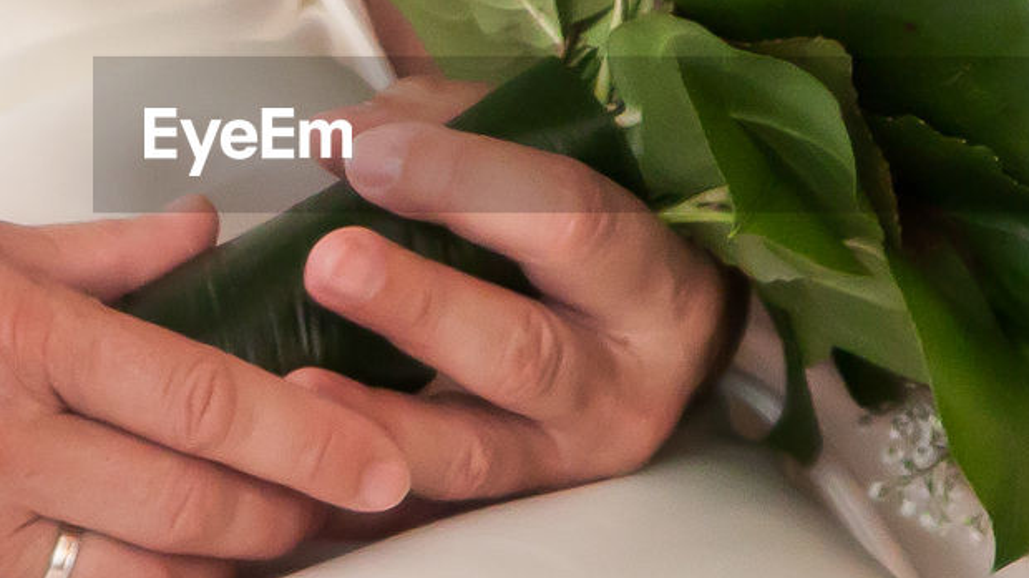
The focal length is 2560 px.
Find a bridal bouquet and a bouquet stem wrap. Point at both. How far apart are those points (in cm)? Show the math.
Bridal bouquet: pixel (863, 7), depth ≈ 52.9 cm
Bouquet stem wrap: pixel (274, 251), depth ≈ 58.2 cm
Difference in the image plane ≈ 13.5 cm
Depth difference = 58.2 - 52.9 = 5.3 cm
Distance = √(difference in the image plane² + depth difference²) = √(13.5² + 5.3²) = 14.5 cm
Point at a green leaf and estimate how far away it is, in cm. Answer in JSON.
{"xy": [897, 10], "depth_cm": 52.7}
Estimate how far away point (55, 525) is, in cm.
55.2
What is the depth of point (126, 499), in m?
0.54
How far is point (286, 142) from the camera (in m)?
0.66
